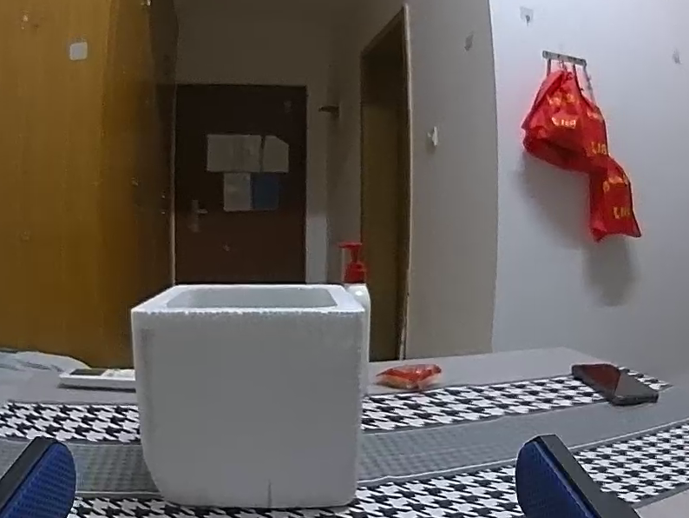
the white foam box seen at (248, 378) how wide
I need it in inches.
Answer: 6.7
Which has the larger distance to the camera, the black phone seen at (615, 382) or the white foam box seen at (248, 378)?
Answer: black phone
